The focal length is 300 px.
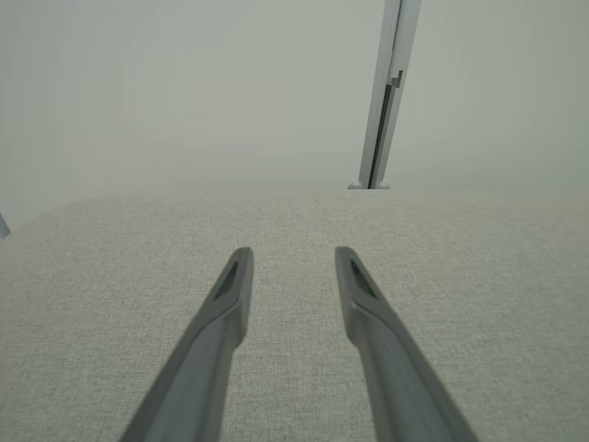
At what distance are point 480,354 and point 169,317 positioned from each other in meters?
0.234

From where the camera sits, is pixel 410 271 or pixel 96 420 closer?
pixel 96 420

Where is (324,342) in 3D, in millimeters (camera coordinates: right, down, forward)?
(22, 89, 214)

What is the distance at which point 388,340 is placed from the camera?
0.233ft

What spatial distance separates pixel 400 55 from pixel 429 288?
1.956ft

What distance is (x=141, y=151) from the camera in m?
0.748

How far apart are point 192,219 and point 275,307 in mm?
185

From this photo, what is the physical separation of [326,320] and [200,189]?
0.660 meters

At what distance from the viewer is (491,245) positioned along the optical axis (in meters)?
0.316

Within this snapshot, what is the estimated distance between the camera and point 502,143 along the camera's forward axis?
0.770 meters

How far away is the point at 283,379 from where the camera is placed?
0.190 m

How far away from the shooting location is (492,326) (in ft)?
0.739

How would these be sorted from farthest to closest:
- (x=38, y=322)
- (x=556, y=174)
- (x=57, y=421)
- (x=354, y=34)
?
(x=556, y=174), (x=354, y=34), (x=38, y=322), (x=57, y=421)

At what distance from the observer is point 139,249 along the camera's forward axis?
316 millimetres

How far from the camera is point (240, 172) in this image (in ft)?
2.586

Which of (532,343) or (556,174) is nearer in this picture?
(532,343)

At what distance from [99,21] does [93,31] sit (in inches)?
0.95

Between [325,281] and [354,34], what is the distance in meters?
0.590

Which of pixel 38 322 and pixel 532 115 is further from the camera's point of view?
pixel 532 115

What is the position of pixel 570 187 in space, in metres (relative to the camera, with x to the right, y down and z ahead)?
(0.815, -0.100, 0.843)

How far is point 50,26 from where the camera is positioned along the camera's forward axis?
606 millimetres

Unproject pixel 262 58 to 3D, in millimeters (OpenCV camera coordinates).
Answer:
(-68, -348, 657)

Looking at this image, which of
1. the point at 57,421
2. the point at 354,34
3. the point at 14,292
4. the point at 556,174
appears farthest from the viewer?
the point at 556,174
